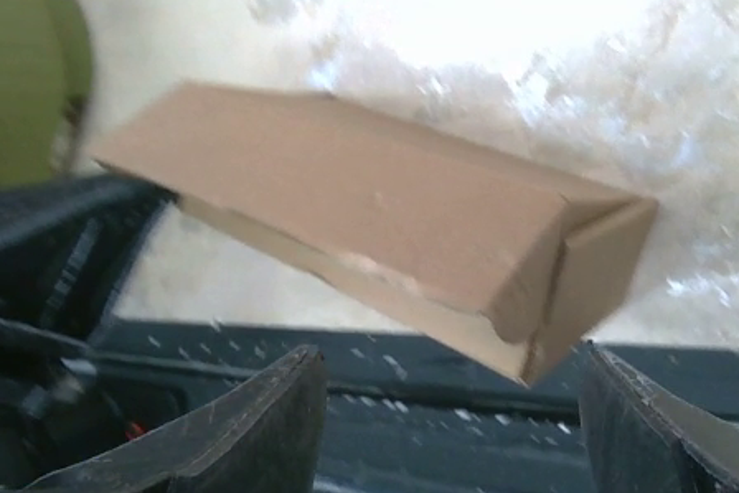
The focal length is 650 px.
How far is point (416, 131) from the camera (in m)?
0.28
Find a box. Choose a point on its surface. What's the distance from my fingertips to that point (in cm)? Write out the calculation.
Where the fingertips would meet: pixel (449, 360), depth ≈ 14.9 cm
Box: pixel (498, 254), depth ≈ 17.4 cm
Ahead = object depth - fingertip depth = 17.4 - 14.9 = 2.5 cm
Right of the fingertips ≈ 1.3 cm
Down from the fingertips ≈ -2.5 cm
Distance = √(ahead² + right² + down²) = √(2.5² + 1.3² + (-2.5)²) = 3.8 cm
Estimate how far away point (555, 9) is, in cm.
26.3
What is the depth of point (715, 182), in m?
0.25
